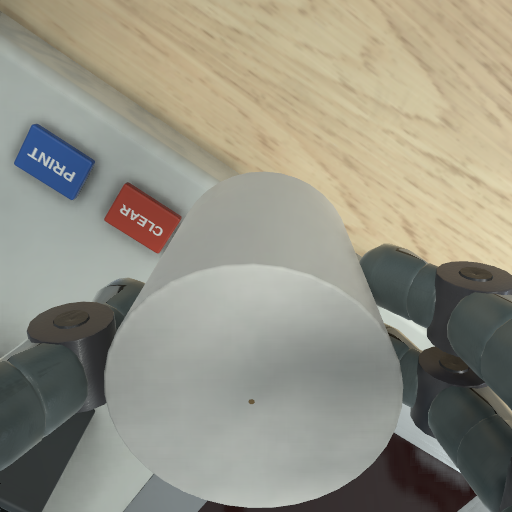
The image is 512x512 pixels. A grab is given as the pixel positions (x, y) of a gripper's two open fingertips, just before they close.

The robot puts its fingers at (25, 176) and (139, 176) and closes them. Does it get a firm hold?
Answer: No

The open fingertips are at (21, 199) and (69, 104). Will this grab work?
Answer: Yes

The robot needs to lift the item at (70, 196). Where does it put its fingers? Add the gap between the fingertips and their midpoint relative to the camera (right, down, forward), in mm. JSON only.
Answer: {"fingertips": [[38, 198], [76, 123]], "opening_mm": 49, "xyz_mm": [-108, -51, 254]}

